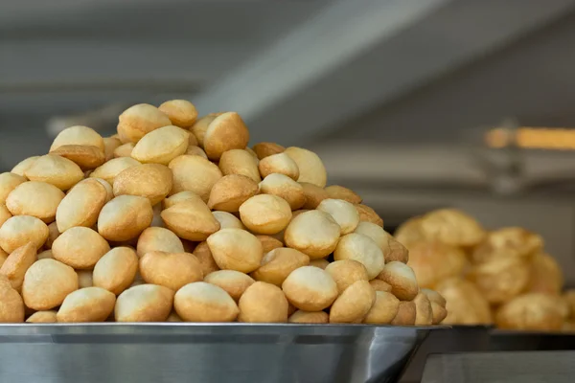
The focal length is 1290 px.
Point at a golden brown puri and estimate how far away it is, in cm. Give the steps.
Position in the image: (508, 244)
Opposite edges: (473, 250), (542, 239)
Size in pixels = sqrt((542 - 473)**2 + (250 - 239)**2) = 70 px
Actual size ~ 10.3 cm
Depth = focal length * actual size / size in pixels = 1290 * 10.3 / 70 = 189.8 cm
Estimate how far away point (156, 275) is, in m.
1.08
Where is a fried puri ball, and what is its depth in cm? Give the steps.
Position in the image: (530, 313)
Opposite edges: (495, 314), (561, 313)
Size in pixels = sqrt((561 - 495)**2 + (314 - 313)**2) = 66 px
Actual size ~ 9.2 cm
Depth = focal length * actual size / size in pixels = 1290 * 9.2 / 66 = 179.8 cm
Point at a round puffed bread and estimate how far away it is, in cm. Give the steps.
Position in the image: (170, 269)
Opposite edges: (140, 266), (202, 273)
Size in pixels = sqrt((202 - 140)**2 + (273 - 266)**2) = 62 px
Actual size ~ 5.3 cm
Depth = focal length * actual size / size in pixels = 1290 * 5.3 / 62 = 110.3 cm
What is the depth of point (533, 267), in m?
1.92
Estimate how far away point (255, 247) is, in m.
1.11
